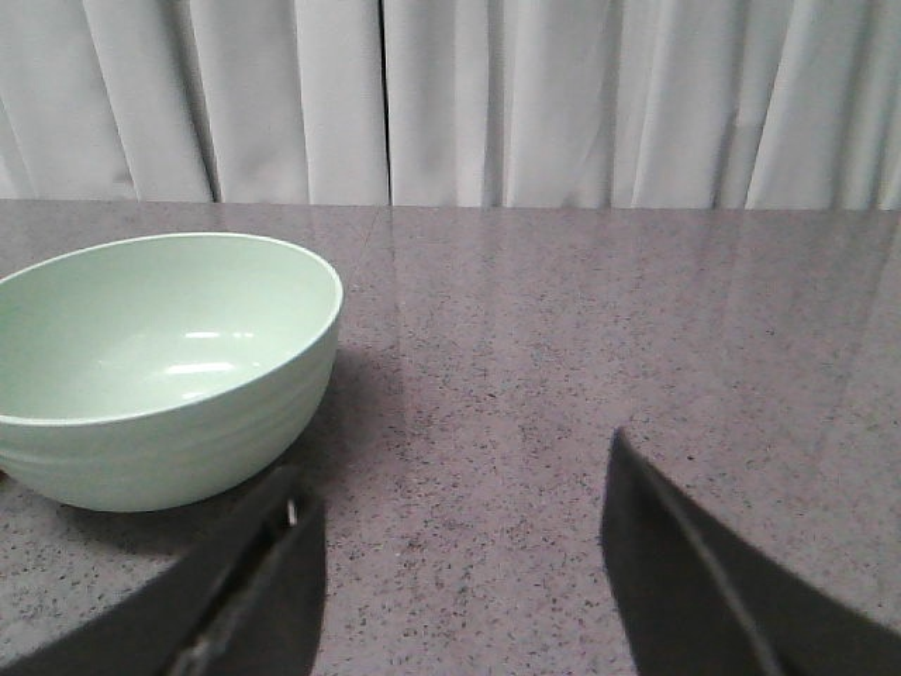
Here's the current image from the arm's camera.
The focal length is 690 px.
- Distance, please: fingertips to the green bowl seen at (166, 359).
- 15.0 in
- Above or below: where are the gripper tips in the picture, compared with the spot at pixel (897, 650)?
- above
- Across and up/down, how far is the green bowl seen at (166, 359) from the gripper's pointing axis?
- left 7.3 in; down 4.3 in
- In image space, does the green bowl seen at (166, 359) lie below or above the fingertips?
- above
